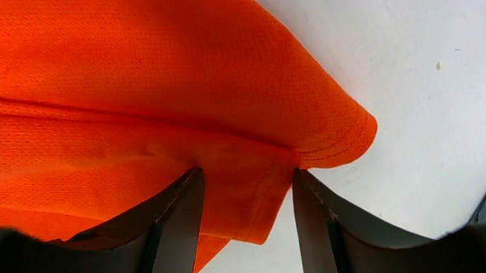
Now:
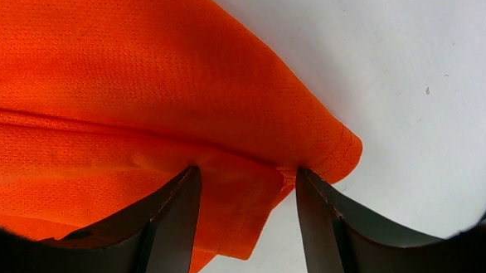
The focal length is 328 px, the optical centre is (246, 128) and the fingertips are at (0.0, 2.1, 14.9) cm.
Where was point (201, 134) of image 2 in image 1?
[218, 117]
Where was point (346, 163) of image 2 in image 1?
[362, 142]
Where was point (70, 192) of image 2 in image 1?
[83, 184]
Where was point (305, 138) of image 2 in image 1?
[320, 119]
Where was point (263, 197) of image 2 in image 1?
[278, 181]
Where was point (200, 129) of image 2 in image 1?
[216, 112]
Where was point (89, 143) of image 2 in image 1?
[102, 133]
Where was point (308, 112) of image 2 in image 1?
[321, 91]
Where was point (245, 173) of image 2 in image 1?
[260, 158]
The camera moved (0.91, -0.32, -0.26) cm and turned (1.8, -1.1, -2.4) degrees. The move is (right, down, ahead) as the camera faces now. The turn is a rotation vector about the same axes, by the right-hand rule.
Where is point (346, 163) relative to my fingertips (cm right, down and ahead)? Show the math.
Same point in image 1: (362, 142)
Lens distortion: small
With the camera's turn undone = (362, 142) rotated by (-1.8, 1.1, 2.4) degrees = (368, 157)
Disparity in x = 368 - 346 = 22 px
Pixels from centre = 368 - 246 = 122 px
Depth = (focal length * move right - pixels from centre * move ahead) / disparity = (328 * 0.91 - 122 * (-0.26)) / 22 = (298.48 - (-31.72)) / 22 = 330.2 / 22 = 15.0 cm
Right of the camera = (x - centre x) * depth / focal length = (346 - 246) * 15.0 / 328 = 4.6 cm
Down from the camera = (y - centre y) * depth / focal length = (163 - 128) * 15.0 / 328 = 1.6 cm
Offset = (right, down, depth) - fingertips = (4.6, 1.6, 15.0) - (0.0, 2.1, 14.9) = (4.6, -0.5, 0.1) cm
Is that point where the fingertips would close? maybe
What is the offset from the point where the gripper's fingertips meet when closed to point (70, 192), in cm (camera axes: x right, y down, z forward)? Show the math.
Same point in image 1: (83, 184)
Lens distortion: small
With the camera's turn undone = (83, 184) rotated by (-1.8, 1.1, 2.4) degrees = (88, 187)
Disparity in x = 88 - 70 = 18 px
Pixels from centre = 88 - 246 = -158 px
Depth = (focal length * move right - pixels from centre * move ahead) / disparity = (328 * 0.91 - (-158) * (-0.26)) / 18 = (298.48 - 41.08) / 18 = 257.4 / 18 = 14.3 cm
Right of the camera: about -7.8 cm
Down from the camera: about 2.9 cm
Offset = (right, down, depth) - fingertips = (-7.8, 2.9, 14.3) - (0.0, 2.1, 14.9) = (-7.8, 0.8, -0.6) cm
Is that point where the fingertips would close? no
